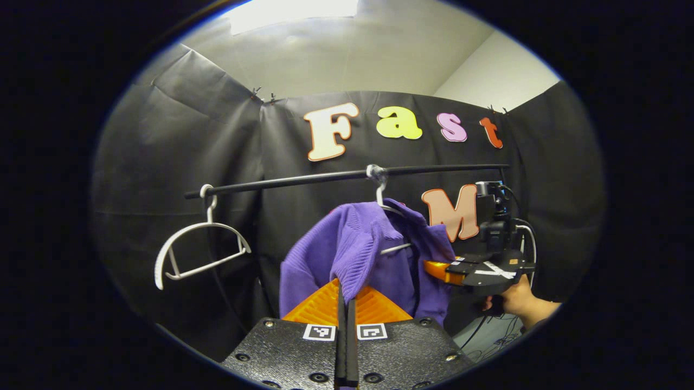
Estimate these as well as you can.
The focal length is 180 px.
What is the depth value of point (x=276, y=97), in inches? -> 32.6 in.
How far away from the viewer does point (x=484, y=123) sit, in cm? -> 76.8 cm.
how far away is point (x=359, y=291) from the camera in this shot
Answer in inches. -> 4.2 in.
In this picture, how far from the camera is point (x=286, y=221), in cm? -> 65.0 cm.
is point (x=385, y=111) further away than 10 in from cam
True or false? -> True.
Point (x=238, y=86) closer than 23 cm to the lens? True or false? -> False.
